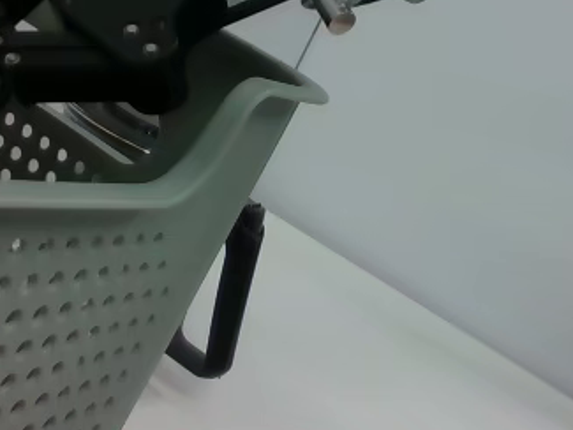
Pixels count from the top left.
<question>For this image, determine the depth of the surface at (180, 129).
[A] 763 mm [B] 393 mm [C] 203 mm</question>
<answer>[B] 393 mm</answer>
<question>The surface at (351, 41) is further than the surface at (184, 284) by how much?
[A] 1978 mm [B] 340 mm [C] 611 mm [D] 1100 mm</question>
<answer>[C] 611 mm</answer>
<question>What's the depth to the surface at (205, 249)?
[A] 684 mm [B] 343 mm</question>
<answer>[B] 343 mm</answer>
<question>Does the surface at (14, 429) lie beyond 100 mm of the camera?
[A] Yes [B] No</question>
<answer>[A] Yes</answer>
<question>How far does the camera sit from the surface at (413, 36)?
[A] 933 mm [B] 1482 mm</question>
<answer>[A] 933 mm</answer>
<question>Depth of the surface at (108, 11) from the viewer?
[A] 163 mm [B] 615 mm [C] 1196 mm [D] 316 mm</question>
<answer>[D] 316 mm</answer>
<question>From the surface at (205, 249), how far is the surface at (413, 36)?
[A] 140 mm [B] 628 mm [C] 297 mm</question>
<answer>[B] 628 mm</answer>
